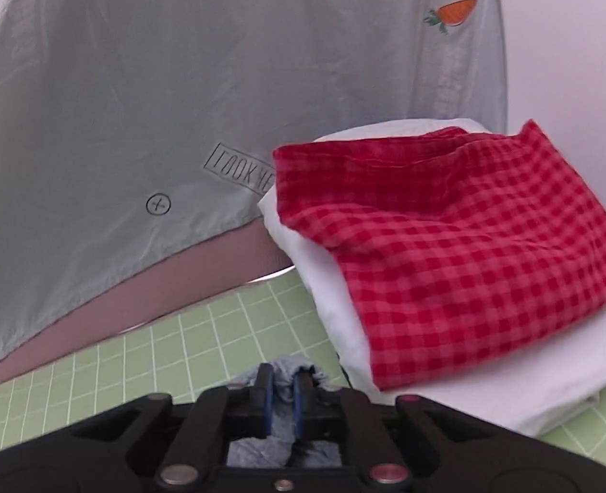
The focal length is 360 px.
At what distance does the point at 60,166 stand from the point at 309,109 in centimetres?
28.4

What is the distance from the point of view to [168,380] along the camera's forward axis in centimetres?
32.3

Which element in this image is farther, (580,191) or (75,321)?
(75,321)

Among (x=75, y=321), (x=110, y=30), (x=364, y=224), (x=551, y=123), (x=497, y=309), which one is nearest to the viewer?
(x=497, y=309)

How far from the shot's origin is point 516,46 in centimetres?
30.4

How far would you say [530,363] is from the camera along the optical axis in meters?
0.196

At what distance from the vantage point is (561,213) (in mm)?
232

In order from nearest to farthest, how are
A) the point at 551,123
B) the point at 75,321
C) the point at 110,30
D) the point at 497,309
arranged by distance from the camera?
the point at 497,309
the point at 110,30
the point at 551,123
the point at 75,321

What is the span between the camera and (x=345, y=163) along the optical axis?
23.3 cm

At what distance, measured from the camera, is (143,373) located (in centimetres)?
33.5

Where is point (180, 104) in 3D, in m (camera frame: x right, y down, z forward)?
(-0.125, -0.150, 0.338)

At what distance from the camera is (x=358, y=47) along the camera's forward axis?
36.6 centimetres

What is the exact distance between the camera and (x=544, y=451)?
0.052 m

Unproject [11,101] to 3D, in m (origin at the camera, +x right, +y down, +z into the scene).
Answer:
(-0.281, -0.153, 0.244)

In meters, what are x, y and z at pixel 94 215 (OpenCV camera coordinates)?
(-0.235, -0.041, 0.358)

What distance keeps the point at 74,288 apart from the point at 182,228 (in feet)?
0.516

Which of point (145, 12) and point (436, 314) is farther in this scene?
point (145, 12)

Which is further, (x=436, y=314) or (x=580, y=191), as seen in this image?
(x=580, y=191)

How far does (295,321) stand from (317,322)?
0.024m

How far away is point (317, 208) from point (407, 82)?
0.264m

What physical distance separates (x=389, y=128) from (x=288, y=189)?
19.7 cm

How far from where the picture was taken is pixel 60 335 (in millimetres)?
374

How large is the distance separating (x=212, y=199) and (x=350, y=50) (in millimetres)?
236
